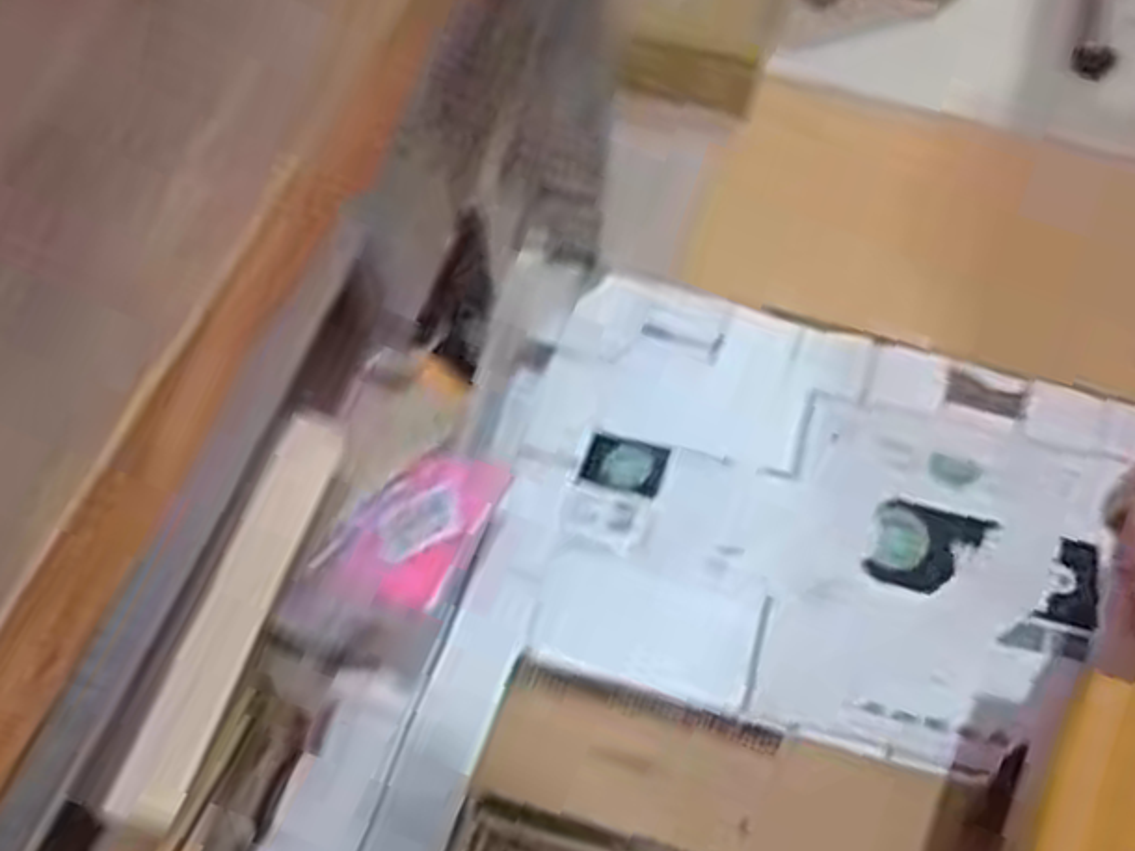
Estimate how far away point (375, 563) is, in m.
1.059
